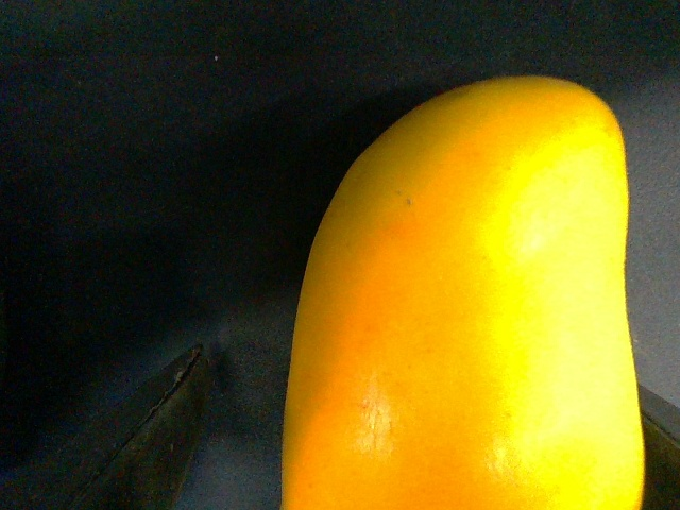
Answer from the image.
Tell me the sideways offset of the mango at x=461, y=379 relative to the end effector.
Right by 1.0 cm

